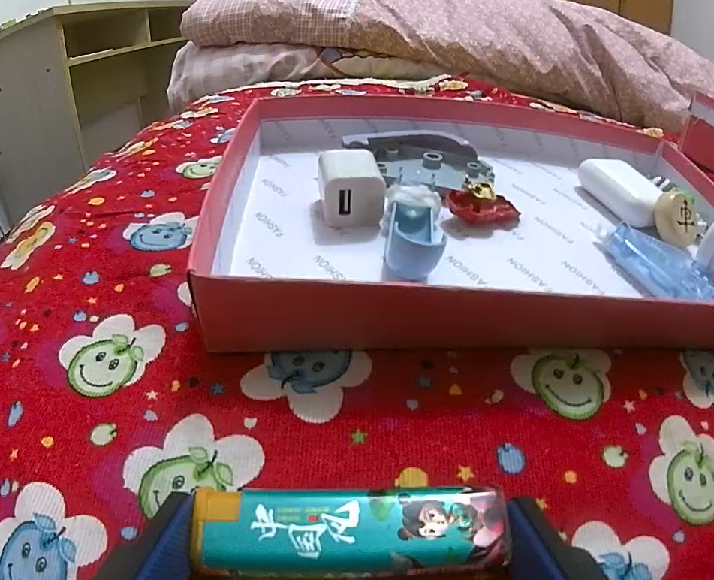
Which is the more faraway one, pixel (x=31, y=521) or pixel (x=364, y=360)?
pixel (x=364, y=360)

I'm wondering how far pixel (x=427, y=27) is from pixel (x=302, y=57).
21.0 cm

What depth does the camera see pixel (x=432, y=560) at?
9.2 cm

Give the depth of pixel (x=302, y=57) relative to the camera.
70.1 cm

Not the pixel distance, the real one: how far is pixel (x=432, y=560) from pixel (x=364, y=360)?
6.8 cm

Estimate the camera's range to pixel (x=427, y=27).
67.4 cm

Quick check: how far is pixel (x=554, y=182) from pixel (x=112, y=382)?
24.9 cm

